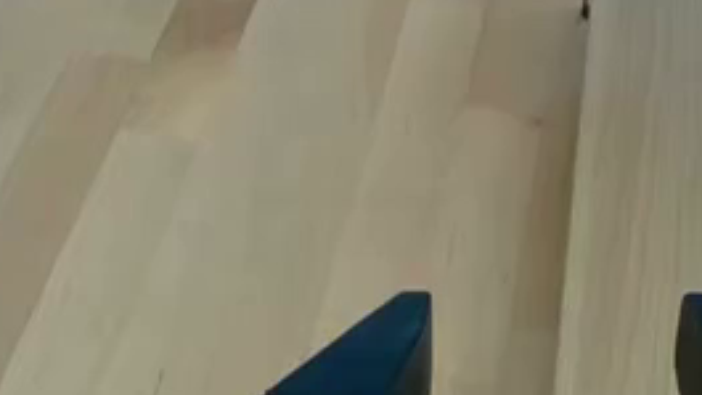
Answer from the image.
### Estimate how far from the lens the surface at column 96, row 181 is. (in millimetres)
491 millimetres

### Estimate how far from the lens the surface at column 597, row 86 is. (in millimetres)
445 millimetres

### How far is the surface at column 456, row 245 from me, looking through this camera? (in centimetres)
45.5 centimetres

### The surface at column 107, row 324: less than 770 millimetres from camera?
Yep

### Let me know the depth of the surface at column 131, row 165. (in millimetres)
494 millimetres

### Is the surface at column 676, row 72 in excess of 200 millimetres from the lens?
Yep

